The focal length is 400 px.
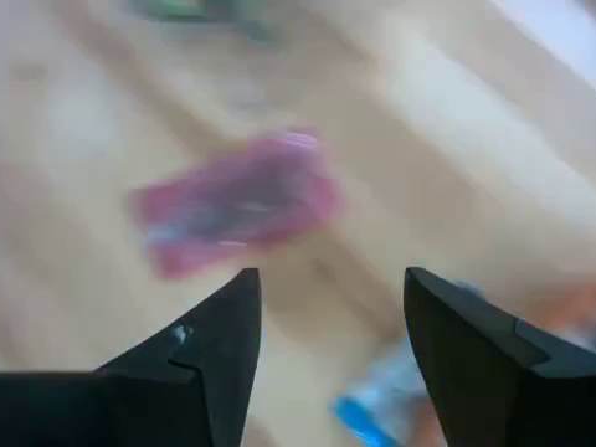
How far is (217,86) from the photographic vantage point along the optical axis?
0.241m

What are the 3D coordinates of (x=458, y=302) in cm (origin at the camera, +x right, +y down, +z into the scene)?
(3.3, 1.6, 8.3)

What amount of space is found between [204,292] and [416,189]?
0.435ft

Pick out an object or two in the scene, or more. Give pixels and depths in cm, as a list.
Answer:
- pink packet (239, 204): 23.1 cm

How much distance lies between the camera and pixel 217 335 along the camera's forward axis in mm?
67

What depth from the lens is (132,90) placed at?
0.808 ft

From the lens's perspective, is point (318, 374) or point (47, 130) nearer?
point (318, 374)

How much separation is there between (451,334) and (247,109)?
190 mm

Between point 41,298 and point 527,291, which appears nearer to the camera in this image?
point 527,291

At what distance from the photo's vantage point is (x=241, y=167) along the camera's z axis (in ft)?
0.763

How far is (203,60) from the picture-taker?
0.243 metres

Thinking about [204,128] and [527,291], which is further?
[204,128]

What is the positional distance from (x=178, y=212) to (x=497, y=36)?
0.690ft

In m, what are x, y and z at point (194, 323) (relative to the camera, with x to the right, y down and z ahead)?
(-0.018, 0.018, 0.071)

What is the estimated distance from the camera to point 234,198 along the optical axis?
0.231 m

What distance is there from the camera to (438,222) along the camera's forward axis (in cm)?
22.1

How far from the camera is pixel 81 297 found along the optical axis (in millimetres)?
235

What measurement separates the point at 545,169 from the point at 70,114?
28.1cm
